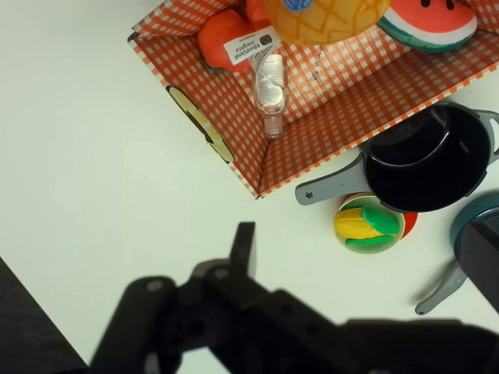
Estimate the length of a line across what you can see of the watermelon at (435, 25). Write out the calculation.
Actual span: about 7.8 cm
Endpoints: (378, 25), (476, 25)
Span in the image = 476 - 378 = 98 px
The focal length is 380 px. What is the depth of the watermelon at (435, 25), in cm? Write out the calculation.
Depth = focal length * actual span / span in the image = 380 * 7.8 / 98 = 30.2 cm
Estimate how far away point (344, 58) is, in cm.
39.0
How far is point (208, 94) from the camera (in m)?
0.361
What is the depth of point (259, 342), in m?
0.094
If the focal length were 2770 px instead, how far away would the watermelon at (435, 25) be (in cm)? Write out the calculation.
Depth = focal length * actual span / span in the image = 2770 * 7.8 / 98 = 220.5 cm
